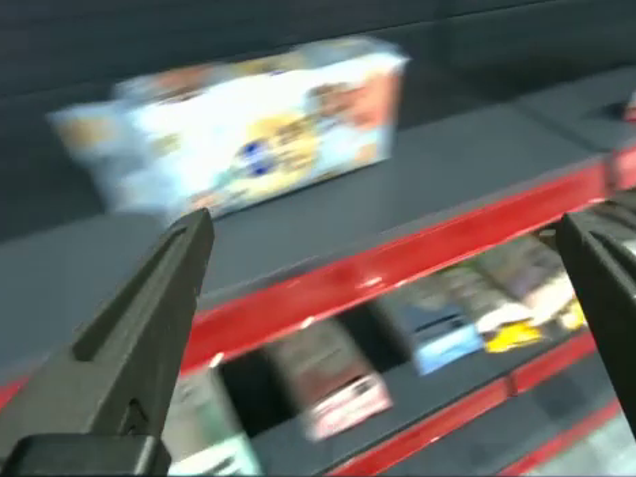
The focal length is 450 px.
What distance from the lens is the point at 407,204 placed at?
0.39m

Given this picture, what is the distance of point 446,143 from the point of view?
1.538 ft

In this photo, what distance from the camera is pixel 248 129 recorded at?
0.36 m

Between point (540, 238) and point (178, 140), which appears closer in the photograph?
point (178, 140)

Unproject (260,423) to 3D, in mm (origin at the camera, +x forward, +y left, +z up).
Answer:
(694, 89, -286)

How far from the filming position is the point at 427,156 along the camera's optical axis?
0.45 m

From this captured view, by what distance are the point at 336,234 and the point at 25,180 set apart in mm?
357

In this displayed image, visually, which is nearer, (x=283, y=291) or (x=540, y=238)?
(x=283, y=291)

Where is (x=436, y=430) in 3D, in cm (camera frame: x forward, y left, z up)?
(69.3, -18.8, -30.5)

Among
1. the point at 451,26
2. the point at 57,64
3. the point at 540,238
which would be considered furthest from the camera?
the point at 540,238

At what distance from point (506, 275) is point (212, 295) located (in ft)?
2.14

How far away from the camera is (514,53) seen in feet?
2.21

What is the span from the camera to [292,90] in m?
0.35

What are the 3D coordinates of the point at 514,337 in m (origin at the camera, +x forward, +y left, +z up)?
(0.760, -0.345, -0.175)

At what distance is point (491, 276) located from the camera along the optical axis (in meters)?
0.84

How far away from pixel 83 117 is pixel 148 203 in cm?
9.3

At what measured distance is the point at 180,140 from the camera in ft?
1.12

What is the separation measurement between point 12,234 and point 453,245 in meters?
0.40

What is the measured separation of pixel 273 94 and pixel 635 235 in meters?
0.85

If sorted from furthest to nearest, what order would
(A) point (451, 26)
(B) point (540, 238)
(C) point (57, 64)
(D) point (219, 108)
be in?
(B) point (540, 238), (A) point (451, 26), (C) point (57, 64), (D) point (219, 108)

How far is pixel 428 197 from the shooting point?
398 mm

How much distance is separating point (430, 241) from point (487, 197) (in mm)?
69

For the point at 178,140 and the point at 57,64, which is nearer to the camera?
the point at 178,140
